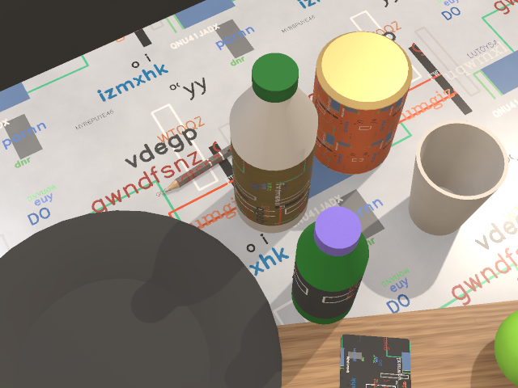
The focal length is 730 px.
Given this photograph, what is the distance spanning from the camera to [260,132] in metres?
0.49

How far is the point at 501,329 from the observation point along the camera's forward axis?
1.762 feet

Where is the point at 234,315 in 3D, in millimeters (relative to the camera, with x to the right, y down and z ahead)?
(-19, 95, 567)

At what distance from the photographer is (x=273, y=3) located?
0.72 metres

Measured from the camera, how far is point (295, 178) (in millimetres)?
534

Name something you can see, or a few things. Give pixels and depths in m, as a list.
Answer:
- bottle [329,266]: 0.484 m
- can [358,100]: 0.541 m

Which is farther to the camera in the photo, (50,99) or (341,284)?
(50,99)

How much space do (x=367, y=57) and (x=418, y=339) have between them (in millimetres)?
224

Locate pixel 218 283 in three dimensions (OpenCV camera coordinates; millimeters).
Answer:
(-32, 71, 578)

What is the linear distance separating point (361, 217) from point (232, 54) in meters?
0.21

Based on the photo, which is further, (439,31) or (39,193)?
(439,31)

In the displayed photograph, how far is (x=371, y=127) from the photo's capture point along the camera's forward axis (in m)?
0.56

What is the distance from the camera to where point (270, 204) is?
564 millimetres

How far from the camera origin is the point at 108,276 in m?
0.59

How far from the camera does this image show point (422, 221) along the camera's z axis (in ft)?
1.96

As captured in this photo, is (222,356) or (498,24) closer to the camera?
(222,356)

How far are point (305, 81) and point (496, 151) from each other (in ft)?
0.67

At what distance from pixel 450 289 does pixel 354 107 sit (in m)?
0.17
